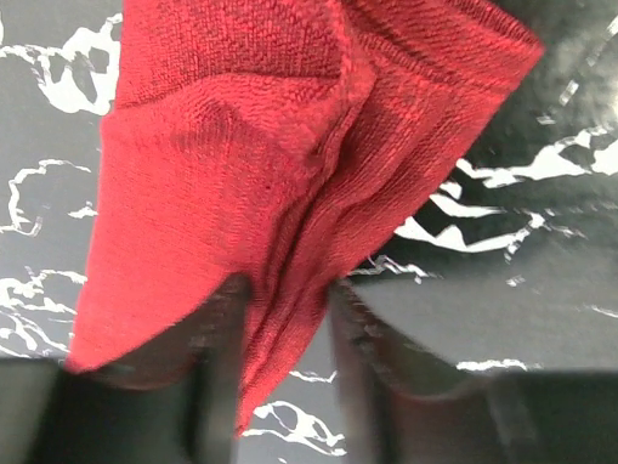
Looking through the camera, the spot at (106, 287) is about 17.7 centimetres away.
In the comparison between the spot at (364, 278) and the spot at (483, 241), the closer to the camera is the spot at (483, 241).
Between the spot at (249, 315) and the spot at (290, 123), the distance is 6.7 centimetres.
